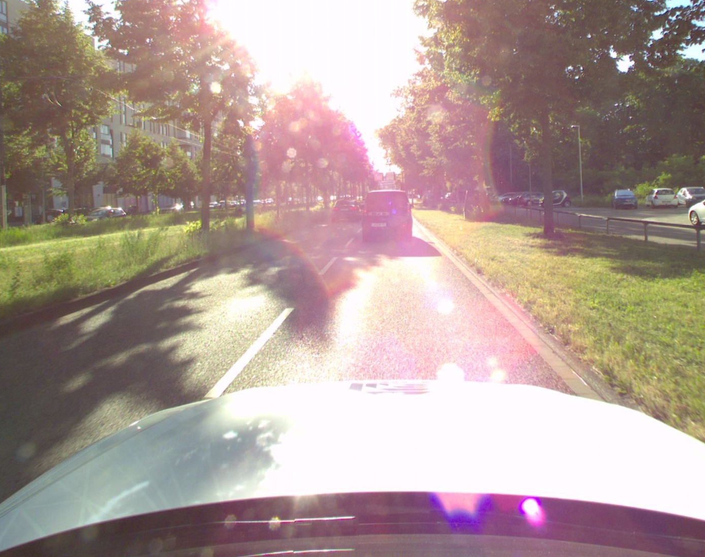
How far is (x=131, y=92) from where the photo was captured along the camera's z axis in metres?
12.8

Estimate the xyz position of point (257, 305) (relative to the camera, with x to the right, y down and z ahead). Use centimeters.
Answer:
(-136, 35, 740)

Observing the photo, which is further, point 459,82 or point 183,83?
point 183,83

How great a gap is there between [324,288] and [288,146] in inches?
683

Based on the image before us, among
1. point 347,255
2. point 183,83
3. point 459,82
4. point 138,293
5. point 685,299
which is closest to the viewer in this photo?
point 685,299

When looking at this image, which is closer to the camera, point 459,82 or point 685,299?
point 685,299

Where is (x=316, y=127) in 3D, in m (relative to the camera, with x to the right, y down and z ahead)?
(-2.49, -10.45, 33.41)

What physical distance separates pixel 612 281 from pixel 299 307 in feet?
16.3

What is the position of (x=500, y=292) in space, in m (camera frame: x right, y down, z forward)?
(2.31, 0.20, 7.64)

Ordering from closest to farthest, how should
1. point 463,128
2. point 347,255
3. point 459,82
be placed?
1. point 459,82
2. point 347,255
3. point 463,128

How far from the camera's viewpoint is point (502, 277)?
850cm

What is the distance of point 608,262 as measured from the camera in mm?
9667

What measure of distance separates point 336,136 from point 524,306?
27.6 metres

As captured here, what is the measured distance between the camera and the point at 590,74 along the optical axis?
12.8 metres

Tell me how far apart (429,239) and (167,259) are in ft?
32.2

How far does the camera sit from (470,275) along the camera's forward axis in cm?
958

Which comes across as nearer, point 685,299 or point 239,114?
point 685,299

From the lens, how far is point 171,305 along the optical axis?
24.9 feet

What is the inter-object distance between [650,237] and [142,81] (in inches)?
658

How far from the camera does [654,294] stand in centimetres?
669

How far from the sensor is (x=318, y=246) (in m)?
16.1

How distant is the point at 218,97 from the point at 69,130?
16148mm

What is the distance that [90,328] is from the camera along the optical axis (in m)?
6.52
